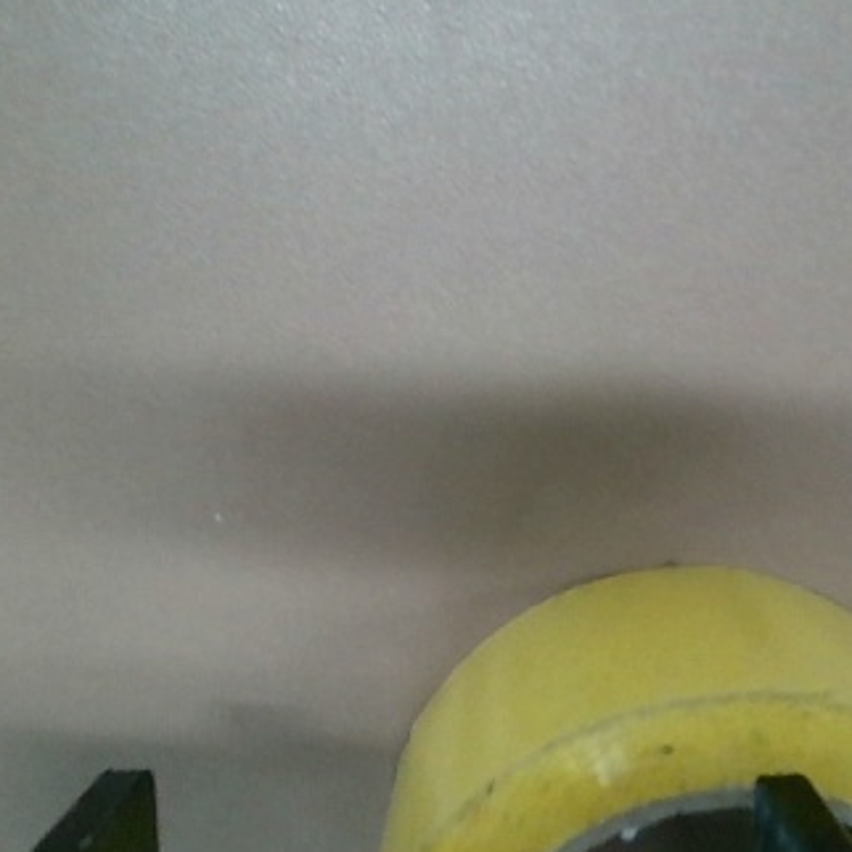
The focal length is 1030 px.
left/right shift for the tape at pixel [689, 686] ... 0.033 metres to the right
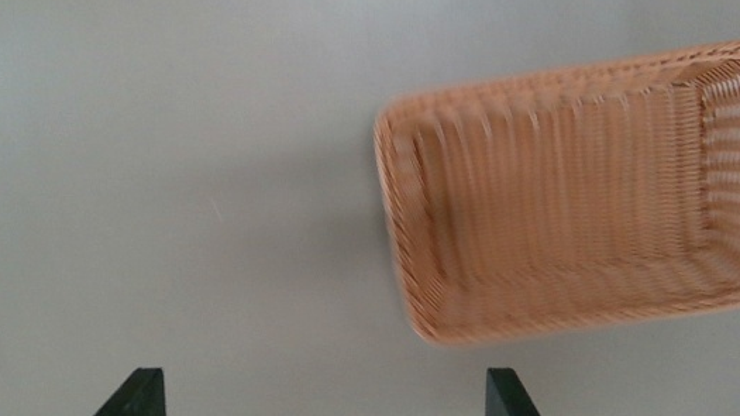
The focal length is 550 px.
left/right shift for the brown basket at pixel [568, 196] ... 0.217 metres to the right
